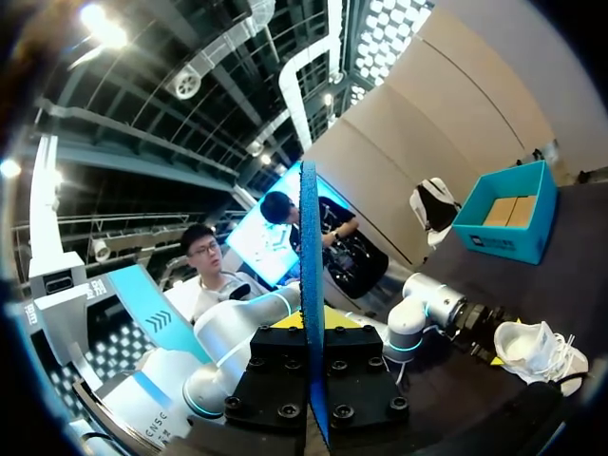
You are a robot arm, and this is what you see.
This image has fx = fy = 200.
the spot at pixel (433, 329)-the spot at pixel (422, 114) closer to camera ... The spot at pixel (433, 329)
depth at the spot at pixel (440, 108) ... 1.6 m
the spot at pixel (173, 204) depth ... 5.3 m
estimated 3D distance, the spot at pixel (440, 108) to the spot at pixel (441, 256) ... 1.9 m
